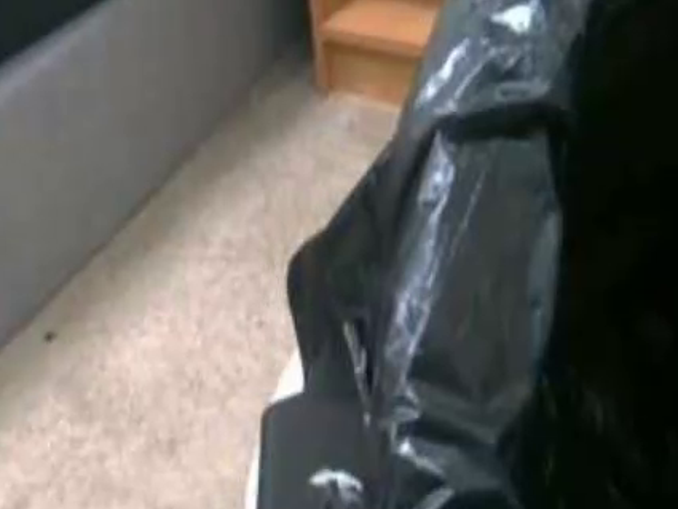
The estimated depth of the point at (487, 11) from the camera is 11.6 cm.
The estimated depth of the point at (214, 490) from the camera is 55.1 cm.
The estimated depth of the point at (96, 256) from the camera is 78.2 cm.
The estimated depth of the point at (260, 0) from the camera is 94.6 cm.
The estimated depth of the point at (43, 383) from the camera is 65.8 cm.
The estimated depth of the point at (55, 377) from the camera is 66.3 cm.
